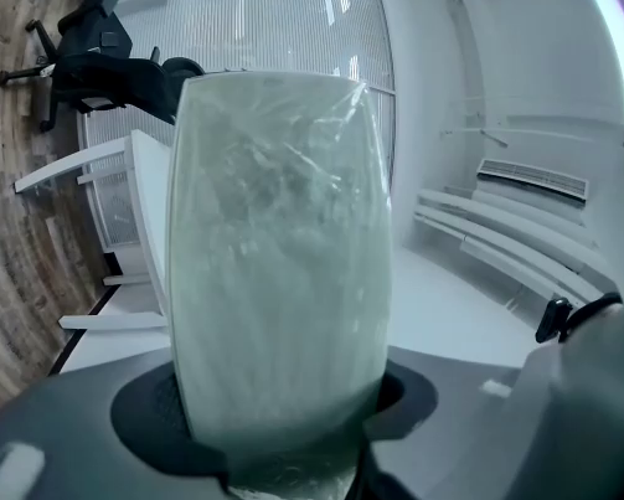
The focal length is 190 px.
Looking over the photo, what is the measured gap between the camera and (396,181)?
1527 mm

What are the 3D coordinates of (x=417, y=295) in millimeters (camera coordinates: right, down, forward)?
(700, 297, 1166)

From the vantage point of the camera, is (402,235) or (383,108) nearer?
(383,108)

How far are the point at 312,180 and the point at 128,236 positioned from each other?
1469mm

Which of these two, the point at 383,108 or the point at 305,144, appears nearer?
the point at 305,144

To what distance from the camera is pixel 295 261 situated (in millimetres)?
63

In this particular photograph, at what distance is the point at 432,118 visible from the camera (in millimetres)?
1414

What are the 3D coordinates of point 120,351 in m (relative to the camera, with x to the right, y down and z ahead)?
(-0.776, 0.436, 0.475)

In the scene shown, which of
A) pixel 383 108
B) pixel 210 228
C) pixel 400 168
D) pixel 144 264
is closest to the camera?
pixel 210 228

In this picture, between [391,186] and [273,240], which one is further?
[391,186]

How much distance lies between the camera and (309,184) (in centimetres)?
6.3

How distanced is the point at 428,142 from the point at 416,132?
190 millimetres

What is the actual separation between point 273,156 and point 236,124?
0.019 m

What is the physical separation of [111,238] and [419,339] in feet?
6.526

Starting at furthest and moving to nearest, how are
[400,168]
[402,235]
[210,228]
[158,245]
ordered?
[402,235] → [400,168] → [158,245] → [210,228]

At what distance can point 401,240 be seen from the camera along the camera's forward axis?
181.5cm

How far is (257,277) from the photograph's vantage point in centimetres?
6.0

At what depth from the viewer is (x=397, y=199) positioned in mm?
1602

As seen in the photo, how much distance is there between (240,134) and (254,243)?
0.132 feet

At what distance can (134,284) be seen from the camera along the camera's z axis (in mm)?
936

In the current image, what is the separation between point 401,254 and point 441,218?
46.6cm

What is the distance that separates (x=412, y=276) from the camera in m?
1.374

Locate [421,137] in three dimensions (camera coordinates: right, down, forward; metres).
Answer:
(1.000, -0.991, 1.447)
